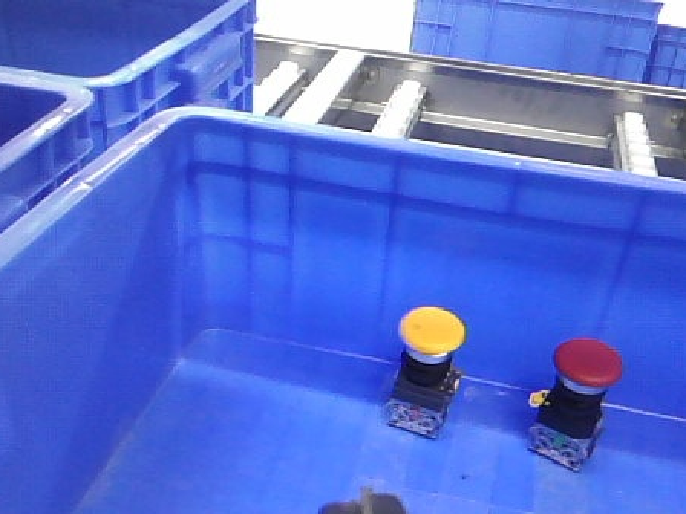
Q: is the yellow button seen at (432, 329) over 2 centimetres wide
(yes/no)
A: Yes.
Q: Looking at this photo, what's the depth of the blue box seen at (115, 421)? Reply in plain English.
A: From the viewpoint of this photo, the blue box seen at (115, 421) is 42.3 centimetres away.
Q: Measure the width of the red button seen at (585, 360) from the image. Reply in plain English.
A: The real width of the red button seen at (585, 360) is roughly 3.6 centimetres.
